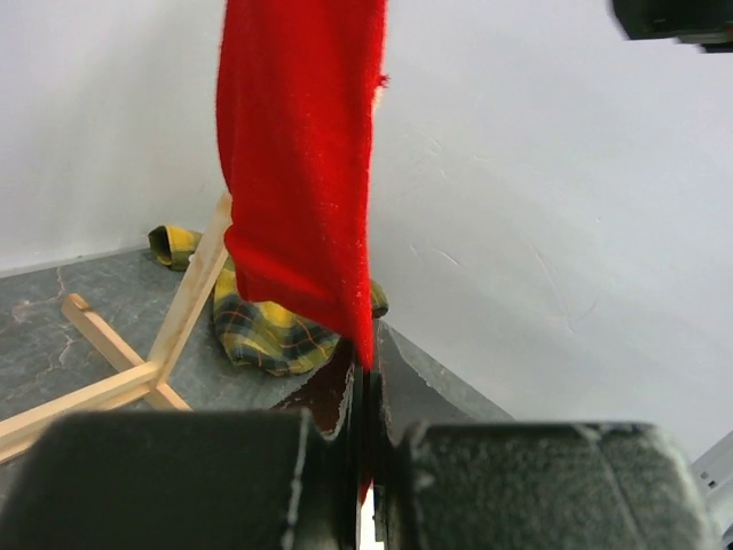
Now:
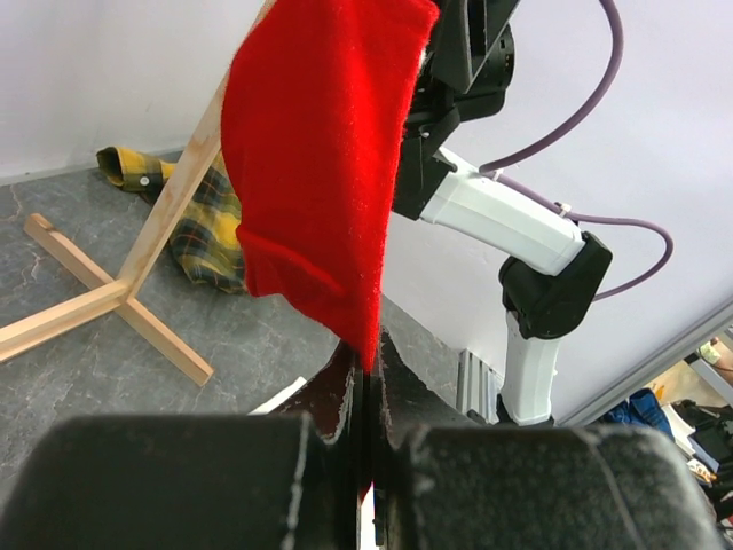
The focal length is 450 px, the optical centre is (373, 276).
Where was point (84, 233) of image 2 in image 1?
[124, 313]
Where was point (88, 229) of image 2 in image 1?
[129, 309]
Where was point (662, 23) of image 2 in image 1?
out of view
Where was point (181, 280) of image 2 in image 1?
[223, 362]
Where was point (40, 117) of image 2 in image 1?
[92, 199]
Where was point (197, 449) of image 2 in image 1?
on the gripper
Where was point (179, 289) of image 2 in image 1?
[220, 372]
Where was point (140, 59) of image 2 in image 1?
[191, 139]
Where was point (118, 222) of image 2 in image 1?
[162, 302]
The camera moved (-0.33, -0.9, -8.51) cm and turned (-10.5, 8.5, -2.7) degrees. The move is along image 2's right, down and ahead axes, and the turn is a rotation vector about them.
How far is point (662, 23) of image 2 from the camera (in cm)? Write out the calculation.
In image 1: out of view, so can't triangulate
Estimated depth: about 69.8 cm
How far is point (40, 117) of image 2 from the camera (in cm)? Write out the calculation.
In image 1: (92, 199)
Lens distortion: small
Corrected for the turn = (92, 199) rotated by (10.5, -8.5, 2.7) degrees = (-25, 78)
Disparity in x = -25 - 40 = -65 px
Pixels from centre = -25 - 373 = -398 px
Depth = (focal length * move right - pixels from centre * move ahead) / disparity = (450 * (-0.33) - (-398) * (-8.51)) / (-65) = (-148.5 - 3386.98) / (-65) = -3535.48 / (-65) = 54.4 cm
